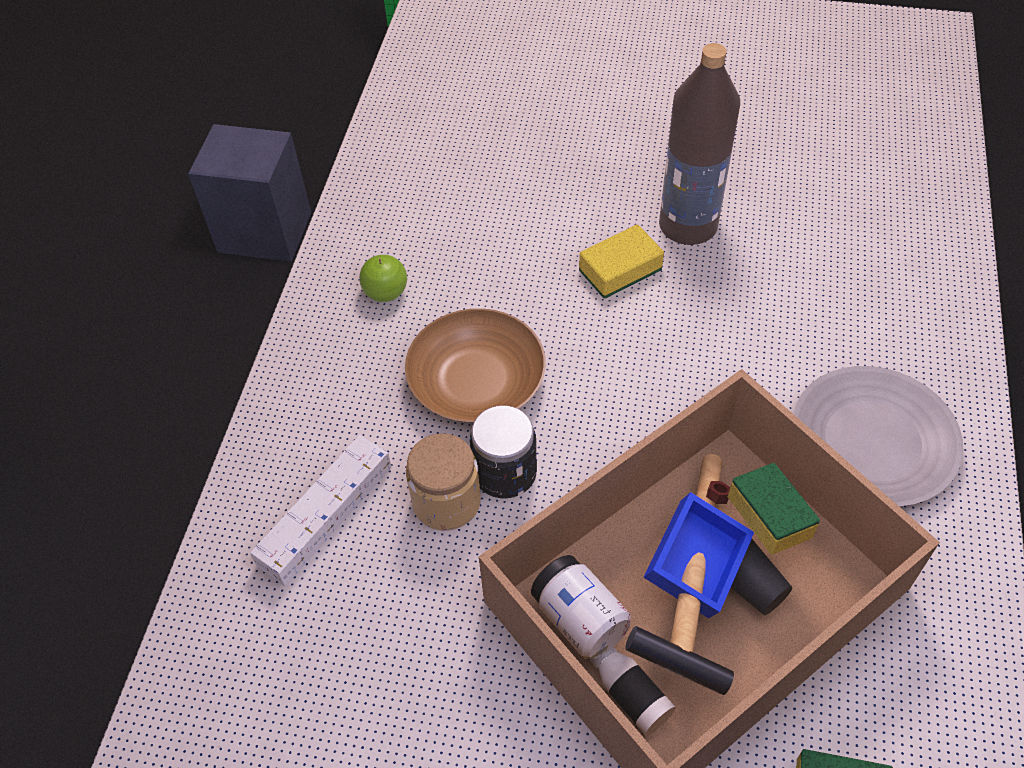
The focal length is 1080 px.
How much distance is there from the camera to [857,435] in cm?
138.1

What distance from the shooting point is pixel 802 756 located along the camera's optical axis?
1122 millimetres

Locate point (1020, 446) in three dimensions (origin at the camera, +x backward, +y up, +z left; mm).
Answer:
(-2251, -131, -1064)

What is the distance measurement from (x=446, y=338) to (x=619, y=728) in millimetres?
606

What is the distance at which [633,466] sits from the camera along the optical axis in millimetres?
1263

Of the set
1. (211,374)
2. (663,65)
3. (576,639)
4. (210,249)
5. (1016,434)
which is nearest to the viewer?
(576,639)

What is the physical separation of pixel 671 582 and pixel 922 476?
0.397 m

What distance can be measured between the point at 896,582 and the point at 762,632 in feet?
0.542

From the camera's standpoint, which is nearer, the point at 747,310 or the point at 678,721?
the point at 678,721

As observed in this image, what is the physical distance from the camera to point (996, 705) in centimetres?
118.0

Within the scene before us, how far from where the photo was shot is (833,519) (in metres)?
1.300

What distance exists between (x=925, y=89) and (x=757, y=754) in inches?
45.32

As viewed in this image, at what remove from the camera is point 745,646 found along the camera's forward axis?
1.224 meters

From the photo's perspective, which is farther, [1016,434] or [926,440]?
[1016,434]

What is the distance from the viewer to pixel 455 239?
1.604m

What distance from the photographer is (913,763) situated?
114.6 cm

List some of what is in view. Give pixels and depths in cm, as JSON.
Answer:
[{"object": "sponge", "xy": [773, 508], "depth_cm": 119.0}, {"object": "bottle", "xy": [634, 691], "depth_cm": 115.3}]

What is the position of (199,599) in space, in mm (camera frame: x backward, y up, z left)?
(-1280, -257, 372)
